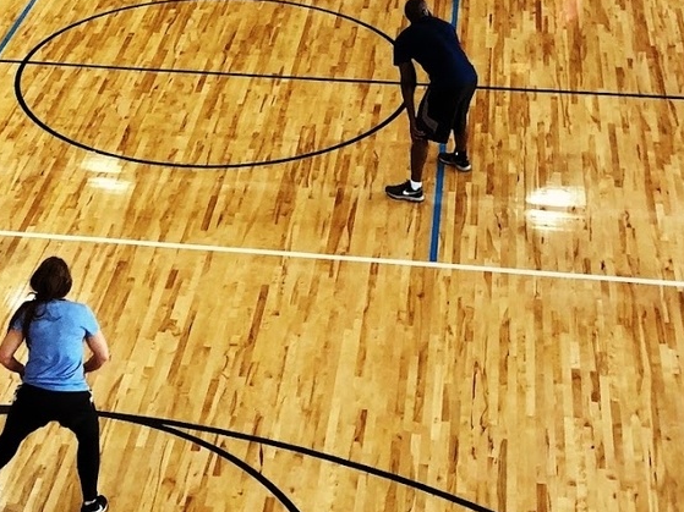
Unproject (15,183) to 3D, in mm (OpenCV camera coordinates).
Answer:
(-2248, -496, 10324)

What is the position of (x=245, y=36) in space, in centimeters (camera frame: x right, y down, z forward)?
(-80, -182, 1250)

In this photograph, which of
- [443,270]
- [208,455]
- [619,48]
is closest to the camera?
[208,455]

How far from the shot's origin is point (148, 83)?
11683mm

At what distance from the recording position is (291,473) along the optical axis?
26.0 ft

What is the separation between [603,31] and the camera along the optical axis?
42.3ft

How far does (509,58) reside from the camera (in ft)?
40.4

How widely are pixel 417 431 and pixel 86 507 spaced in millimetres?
1858

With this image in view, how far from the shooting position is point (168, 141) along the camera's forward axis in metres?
10.9

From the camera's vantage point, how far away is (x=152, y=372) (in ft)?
28.3

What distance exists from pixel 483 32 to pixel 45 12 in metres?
3.71

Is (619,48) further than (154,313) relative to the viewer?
Yes

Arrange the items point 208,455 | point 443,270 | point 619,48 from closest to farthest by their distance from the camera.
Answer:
1. point 208,455
2. point 443,270
3. point 619,48

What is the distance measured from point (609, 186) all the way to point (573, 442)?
283cm

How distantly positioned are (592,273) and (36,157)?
393 centimetres

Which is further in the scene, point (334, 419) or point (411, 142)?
point (411, 142)

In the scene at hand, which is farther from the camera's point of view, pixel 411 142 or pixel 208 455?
pixel 411 142

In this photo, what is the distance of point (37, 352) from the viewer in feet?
22.5

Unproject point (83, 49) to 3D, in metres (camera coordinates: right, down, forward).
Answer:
(-2.09, -1.68, 12.18)

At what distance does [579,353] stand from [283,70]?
407 cm

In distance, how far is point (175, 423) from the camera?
8.23 metres

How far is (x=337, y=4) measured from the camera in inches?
520

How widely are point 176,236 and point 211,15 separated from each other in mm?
3584
